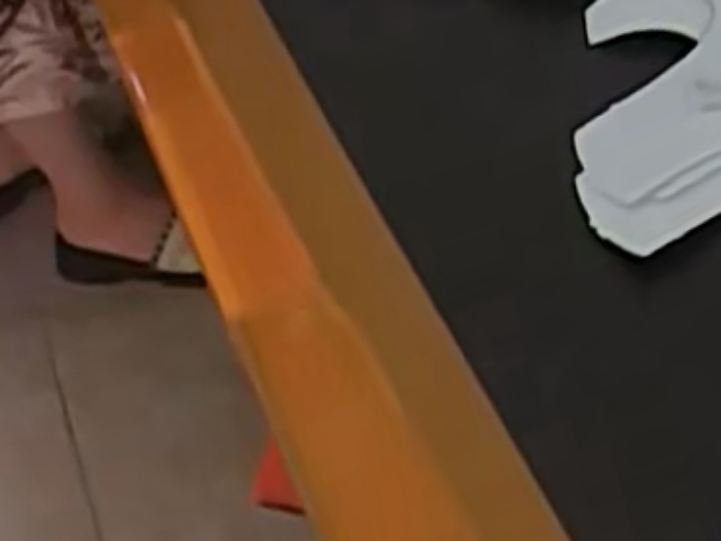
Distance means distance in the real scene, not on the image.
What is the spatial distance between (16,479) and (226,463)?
0.597ft

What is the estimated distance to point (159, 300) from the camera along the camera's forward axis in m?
1.328

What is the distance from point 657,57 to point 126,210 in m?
1.000

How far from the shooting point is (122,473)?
1289 mm

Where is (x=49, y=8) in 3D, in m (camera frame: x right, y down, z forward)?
(-0.253, -0.215, 1.108)

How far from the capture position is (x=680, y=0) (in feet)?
1.215

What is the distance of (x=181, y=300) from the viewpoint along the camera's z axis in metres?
1.318

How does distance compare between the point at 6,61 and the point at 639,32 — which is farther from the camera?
the point at 6,61

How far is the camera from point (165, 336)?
131.4 centimetres

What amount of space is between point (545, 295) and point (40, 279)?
44.62 inches

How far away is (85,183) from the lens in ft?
4.557

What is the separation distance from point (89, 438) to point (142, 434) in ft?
0.212

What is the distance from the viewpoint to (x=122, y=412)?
1318 millimetres

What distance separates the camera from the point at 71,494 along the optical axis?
3.830 feet

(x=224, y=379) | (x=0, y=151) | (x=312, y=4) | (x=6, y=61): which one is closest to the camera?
(x=312, y=4)

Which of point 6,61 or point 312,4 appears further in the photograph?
point 6,61

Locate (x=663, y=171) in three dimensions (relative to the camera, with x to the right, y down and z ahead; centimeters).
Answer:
(7.6, -2.5, 33.1)

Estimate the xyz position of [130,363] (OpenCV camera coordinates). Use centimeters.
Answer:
(-22.4, 9.1, 132.9)

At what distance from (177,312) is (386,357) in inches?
40.37

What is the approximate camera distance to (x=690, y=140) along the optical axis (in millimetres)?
335

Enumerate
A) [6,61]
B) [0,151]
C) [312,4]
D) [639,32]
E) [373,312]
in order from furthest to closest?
[0,151]
[6,61]
[312,4]
[639,32]
[373,312]

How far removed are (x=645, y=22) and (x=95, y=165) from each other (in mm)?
1129

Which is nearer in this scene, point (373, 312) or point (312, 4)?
point (373, 312)
